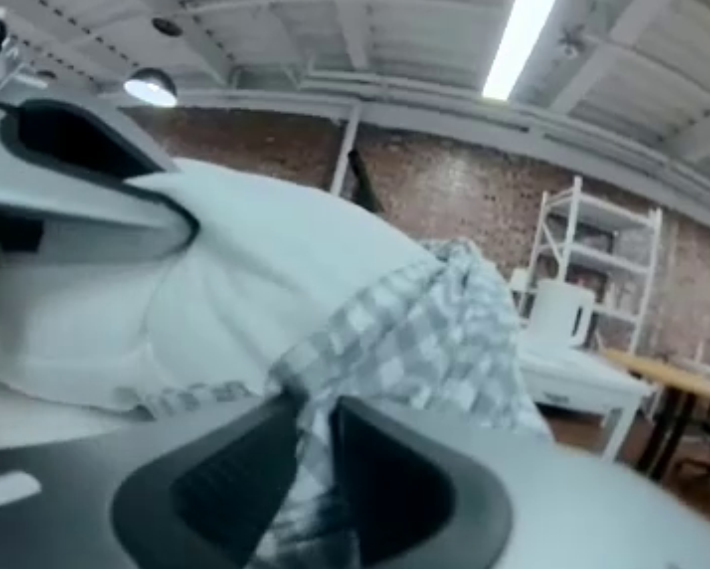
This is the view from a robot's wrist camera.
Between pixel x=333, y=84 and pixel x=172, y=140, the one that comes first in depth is pixel x=333, y=84.
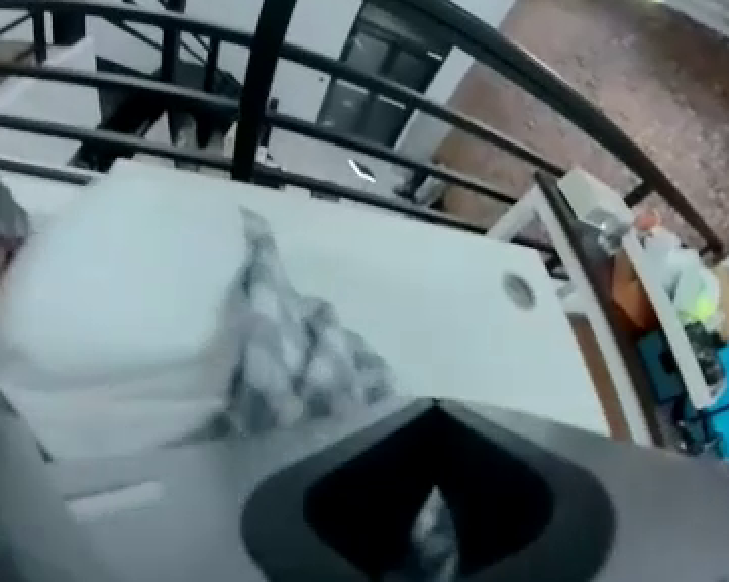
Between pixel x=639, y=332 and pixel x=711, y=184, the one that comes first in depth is pixel x=639, y=332.
